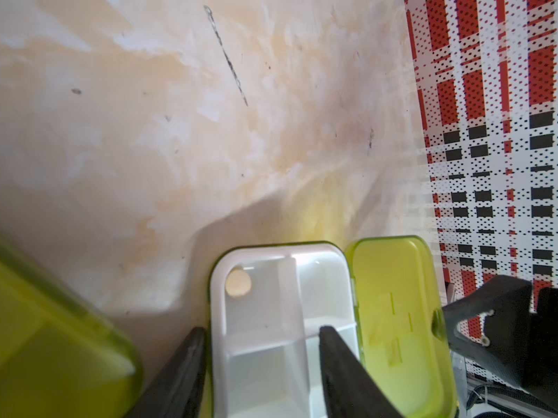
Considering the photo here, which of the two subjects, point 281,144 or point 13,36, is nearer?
point 13,36

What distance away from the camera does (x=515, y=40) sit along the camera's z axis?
348 millimetres

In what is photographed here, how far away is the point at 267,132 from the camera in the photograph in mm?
126

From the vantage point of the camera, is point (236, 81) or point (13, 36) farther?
point (236, 81)

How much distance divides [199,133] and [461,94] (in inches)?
18.60

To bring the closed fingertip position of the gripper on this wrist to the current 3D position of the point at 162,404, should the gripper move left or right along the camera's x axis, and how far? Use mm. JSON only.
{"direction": "left", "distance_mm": 22}

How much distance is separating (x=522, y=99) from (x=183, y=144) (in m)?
0.497

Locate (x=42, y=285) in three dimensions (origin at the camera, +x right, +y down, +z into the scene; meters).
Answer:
(-0.065, 0.020, 0.059)

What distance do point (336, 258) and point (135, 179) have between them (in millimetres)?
97

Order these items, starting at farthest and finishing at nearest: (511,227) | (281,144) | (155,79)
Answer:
(511,227) → (281,144) → (155,79)

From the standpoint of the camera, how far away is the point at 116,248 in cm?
7.3

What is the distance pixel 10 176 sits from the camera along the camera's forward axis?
0.055 meters

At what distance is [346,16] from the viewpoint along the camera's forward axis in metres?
0.197

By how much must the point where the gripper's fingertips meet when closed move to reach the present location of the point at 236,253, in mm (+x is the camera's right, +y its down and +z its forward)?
(-11, -32, 5)

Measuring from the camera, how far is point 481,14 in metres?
0.355

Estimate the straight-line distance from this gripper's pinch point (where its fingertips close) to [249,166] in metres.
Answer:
0.073

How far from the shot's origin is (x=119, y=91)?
7.4 cm

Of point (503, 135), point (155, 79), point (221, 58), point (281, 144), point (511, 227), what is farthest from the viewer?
point (511, 227)

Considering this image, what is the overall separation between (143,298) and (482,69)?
0.515 metres

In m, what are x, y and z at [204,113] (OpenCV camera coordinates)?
(-0.032, -0.038, 0.098)

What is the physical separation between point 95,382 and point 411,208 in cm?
35.5

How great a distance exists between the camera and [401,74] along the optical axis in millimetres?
308

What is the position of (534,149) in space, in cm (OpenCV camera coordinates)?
(38.4, -8.5, 38.6)

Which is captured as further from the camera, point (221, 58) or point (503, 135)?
point (503, 135)

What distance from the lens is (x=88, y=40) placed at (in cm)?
6.8

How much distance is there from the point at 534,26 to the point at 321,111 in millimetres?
385

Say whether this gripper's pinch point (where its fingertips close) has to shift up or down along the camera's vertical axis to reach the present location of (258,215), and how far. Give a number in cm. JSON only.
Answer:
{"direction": "up", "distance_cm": 4.6}
